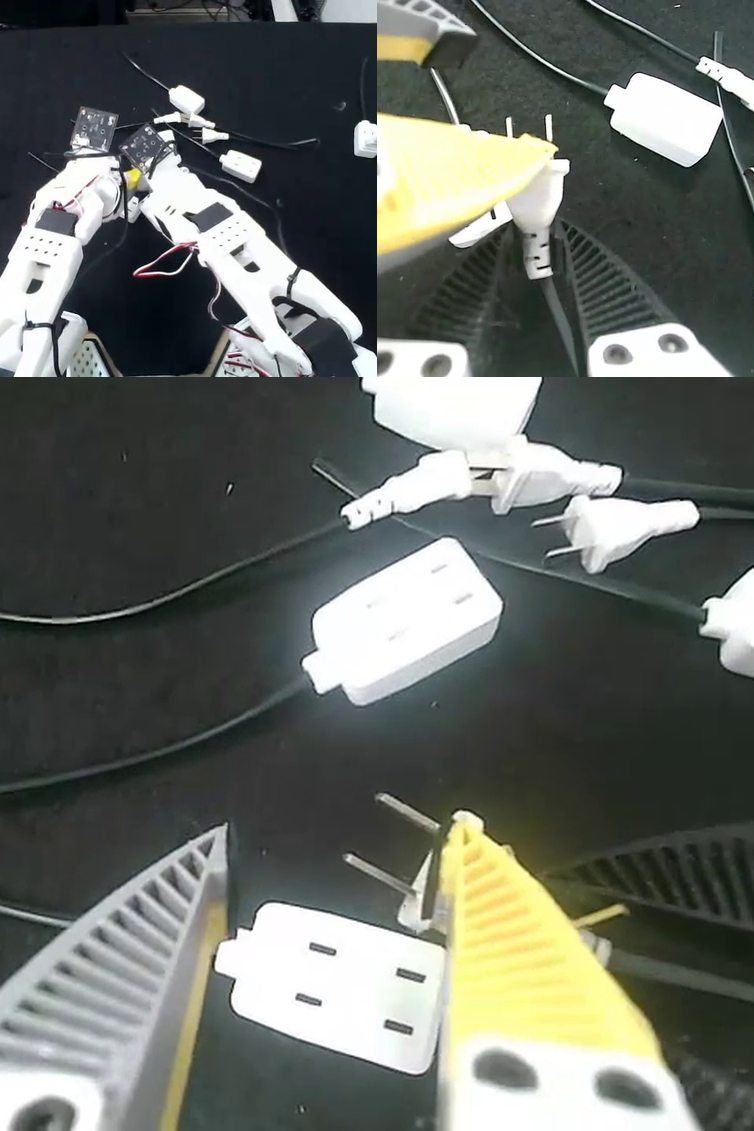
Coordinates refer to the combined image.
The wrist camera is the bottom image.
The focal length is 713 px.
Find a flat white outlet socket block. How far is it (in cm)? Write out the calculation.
Pixel: (328, 980)
Edge pixels: (313, 1043), (352, 919)
Apparent span = sqrt((352 - 313)^2 + (1043 - 919)^2) = 130 px
Physical span ≈ 2.9 cm
Distance = focal length * physical span / apparent span = 713 * 2.9 / 130 = 15.9 cm
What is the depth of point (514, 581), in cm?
22.6
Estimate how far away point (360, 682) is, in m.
0.200
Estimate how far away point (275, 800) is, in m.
0.202
